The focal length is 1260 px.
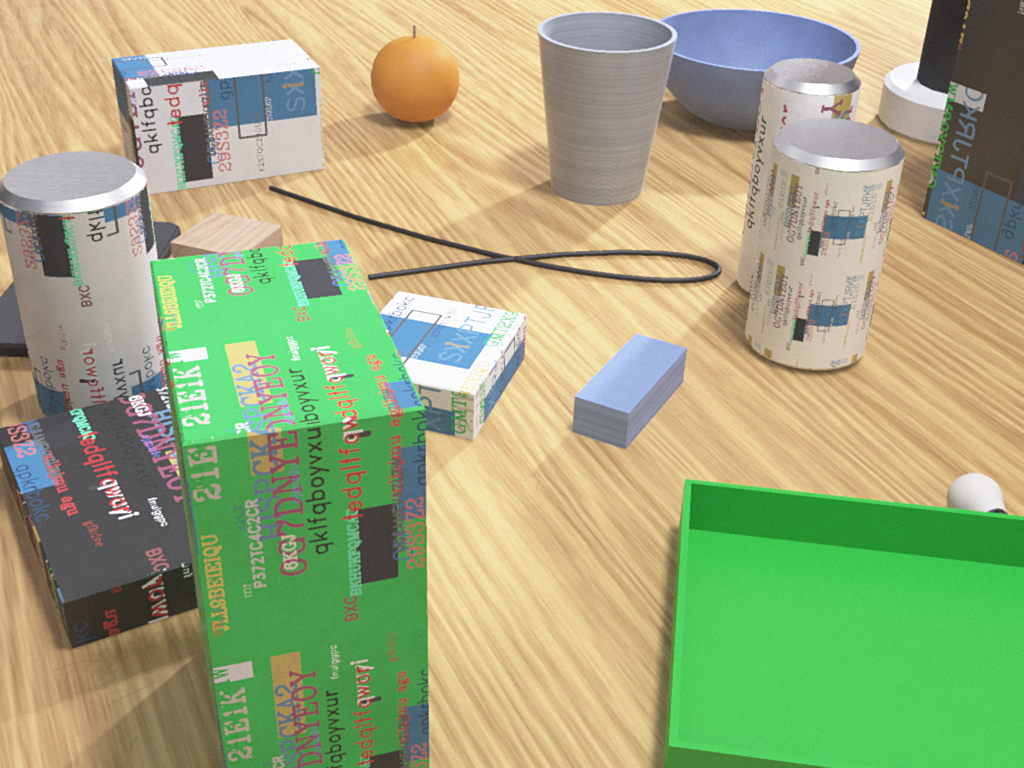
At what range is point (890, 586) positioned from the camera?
529 mm

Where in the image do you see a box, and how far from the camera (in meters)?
(456,357), 0.630 meters

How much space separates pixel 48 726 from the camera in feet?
1.496

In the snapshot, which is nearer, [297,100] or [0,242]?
[0,242]

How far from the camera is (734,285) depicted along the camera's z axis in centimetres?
76.5

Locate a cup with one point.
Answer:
(602,101)

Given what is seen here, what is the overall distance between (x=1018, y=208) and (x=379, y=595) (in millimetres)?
581

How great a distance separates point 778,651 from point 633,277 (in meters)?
0.319

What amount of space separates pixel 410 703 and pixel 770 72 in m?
0.442

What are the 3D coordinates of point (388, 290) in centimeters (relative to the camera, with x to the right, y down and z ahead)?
(-7.3, -5.5, 74.7)

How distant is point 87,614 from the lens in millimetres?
484

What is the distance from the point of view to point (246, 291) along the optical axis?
0.385m

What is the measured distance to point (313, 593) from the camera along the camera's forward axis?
1.164ft

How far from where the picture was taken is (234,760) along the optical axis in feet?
1.243

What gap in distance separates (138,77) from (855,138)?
46.8 centimetres

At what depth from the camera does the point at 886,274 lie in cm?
78.3

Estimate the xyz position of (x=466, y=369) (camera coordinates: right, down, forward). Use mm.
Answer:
(-22, -7, 620)

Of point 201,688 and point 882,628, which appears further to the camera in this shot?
point 882,628

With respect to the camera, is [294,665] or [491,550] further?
[491,550]
